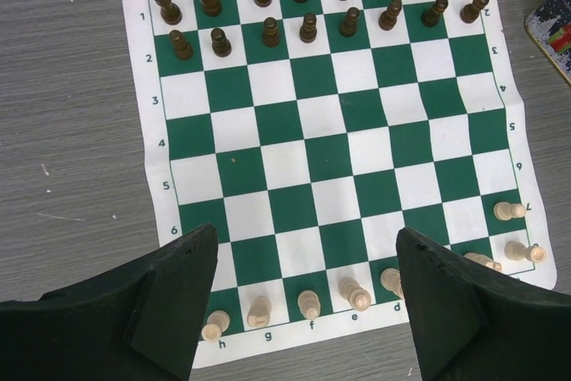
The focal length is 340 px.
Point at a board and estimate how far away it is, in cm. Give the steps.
Position in the image: (338, 139)
Endpoints: (149, 186), (523, 111)
Size in pixels = sqrt((523 - 149)^2 + (186 - 111)^2) = 381 px
Actual size: about 33.3 cm
Distance from the camera = focal length * actual size / size in pixels = 340 * 33.3 / 381 = 29.7 cm
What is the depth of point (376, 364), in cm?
28.6
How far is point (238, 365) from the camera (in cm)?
27.6
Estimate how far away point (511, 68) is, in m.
0.317
